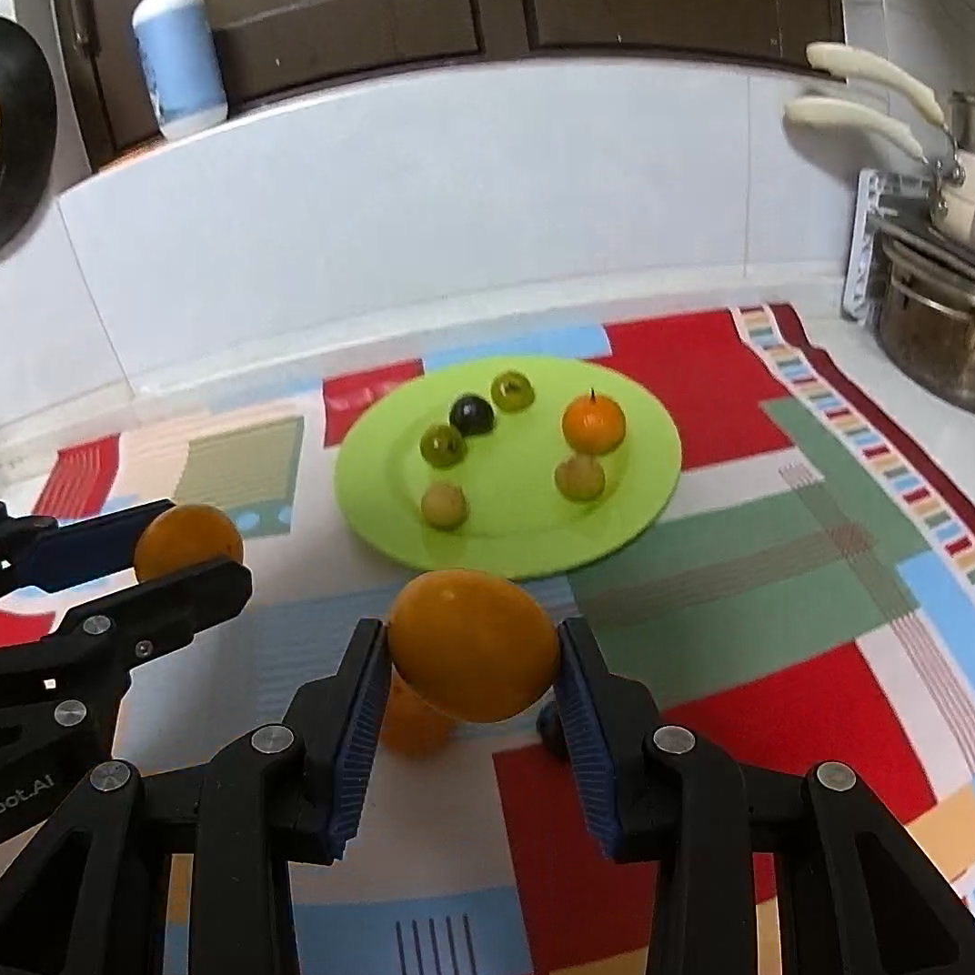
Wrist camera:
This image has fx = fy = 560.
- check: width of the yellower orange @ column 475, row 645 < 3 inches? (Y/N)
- Y.
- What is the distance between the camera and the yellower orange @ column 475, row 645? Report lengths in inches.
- The yellower orange @ column 475, row 645 sits about 4.2 inches away.
